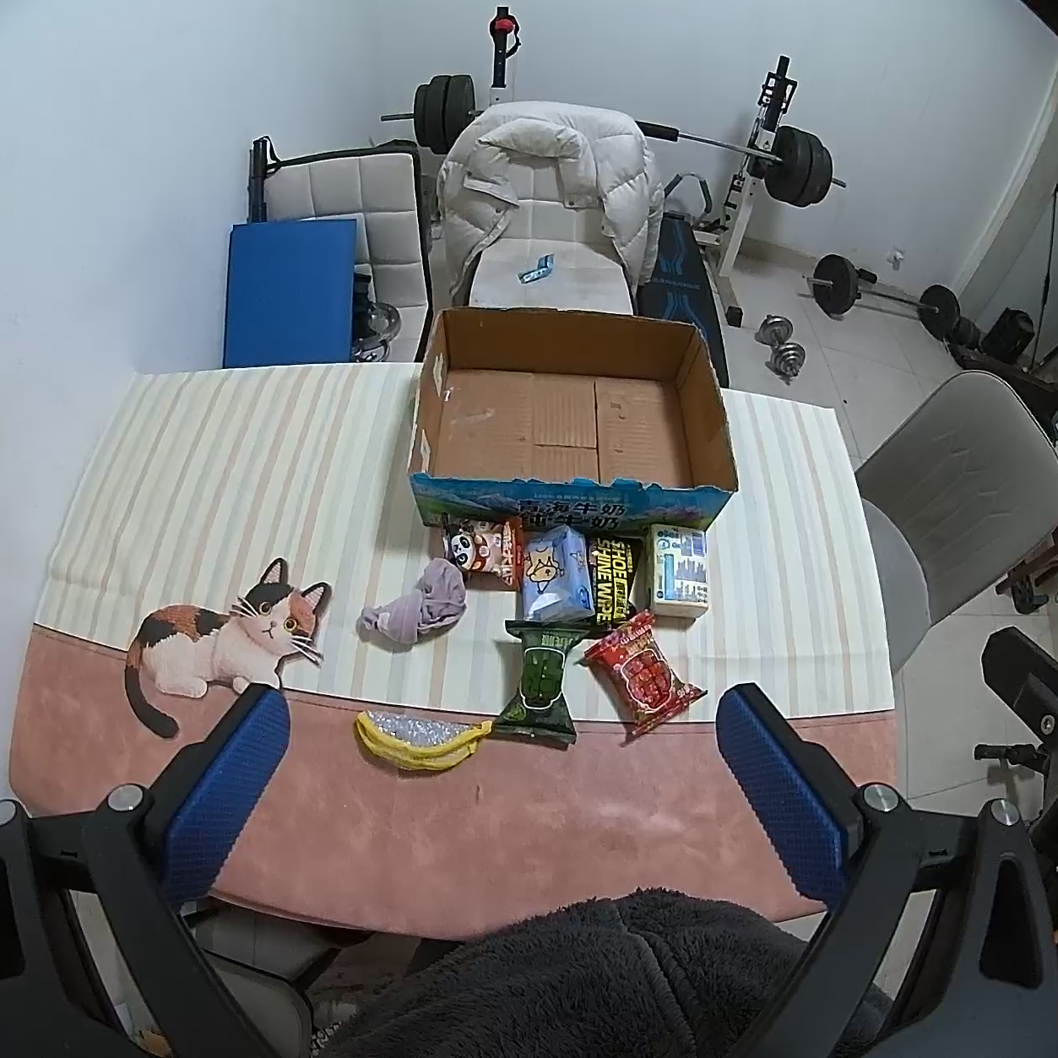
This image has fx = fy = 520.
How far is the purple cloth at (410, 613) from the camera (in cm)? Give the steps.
Physical size ~ 9.7 cm
Edge pixels: (382, 634), (462, 577)
Size in pixels = sqrt((462 - 382)**2 + (634 - 577)**2) = 98 px
Distance = focal length * physical size / size in pixels = 520 * 9.7 / 98 = 51.5 cm
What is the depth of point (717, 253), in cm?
184.6
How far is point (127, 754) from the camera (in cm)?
44.6
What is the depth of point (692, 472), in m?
0.599
